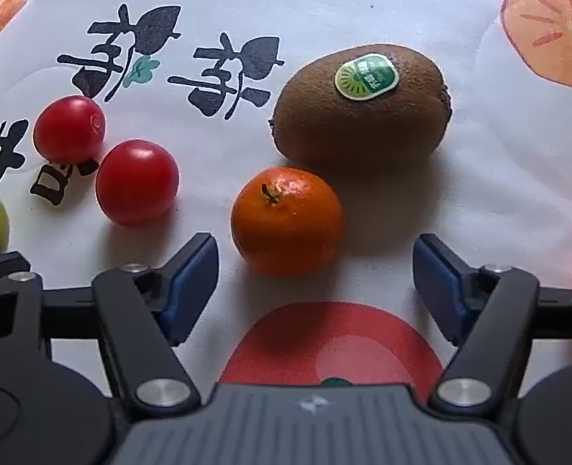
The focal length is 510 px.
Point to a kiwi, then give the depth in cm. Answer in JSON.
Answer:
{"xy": [360, 106], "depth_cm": 16.3}

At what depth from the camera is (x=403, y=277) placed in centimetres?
17.0

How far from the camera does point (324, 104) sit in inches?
6.59

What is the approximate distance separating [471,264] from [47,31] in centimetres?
26.6

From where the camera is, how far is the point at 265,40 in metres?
0.232

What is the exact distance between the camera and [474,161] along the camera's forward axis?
183mm

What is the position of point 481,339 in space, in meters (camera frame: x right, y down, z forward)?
(0.029, 0.017, 0.074)

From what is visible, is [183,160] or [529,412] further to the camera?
[183,160]

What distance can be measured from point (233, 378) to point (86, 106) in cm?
12.8

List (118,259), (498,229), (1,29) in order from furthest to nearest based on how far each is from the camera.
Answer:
1. (1,29)
2. (118,259)
3. (498,229)

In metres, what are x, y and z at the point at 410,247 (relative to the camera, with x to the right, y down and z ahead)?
(0.043, 0.006, 0.174)

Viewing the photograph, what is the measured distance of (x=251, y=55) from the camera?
229mm

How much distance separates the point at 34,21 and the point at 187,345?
232mm

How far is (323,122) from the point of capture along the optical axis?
6.65 inches

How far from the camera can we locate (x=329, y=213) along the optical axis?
16.0 centimetres

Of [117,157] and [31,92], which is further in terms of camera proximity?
[31,92]

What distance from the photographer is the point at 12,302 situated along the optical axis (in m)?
0.086

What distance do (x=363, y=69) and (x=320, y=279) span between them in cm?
7.3

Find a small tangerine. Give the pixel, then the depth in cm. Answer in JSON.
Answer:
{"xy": [288, 218], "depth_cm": 15.7}
